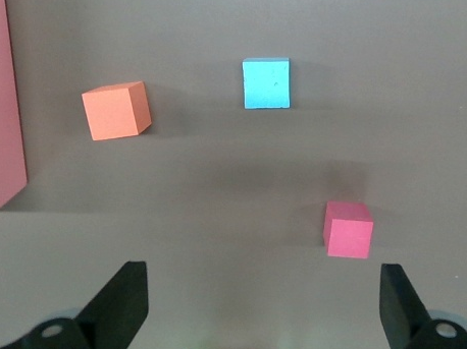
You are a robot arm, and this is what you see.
the on-screen vertical direction for getting the cube at pixel 350,223 to the blue block at pixel 265,75 is up
With respect to the blue block at pixel 265,75, the cube at pixel 350,223 is positioned to the right in the frame.
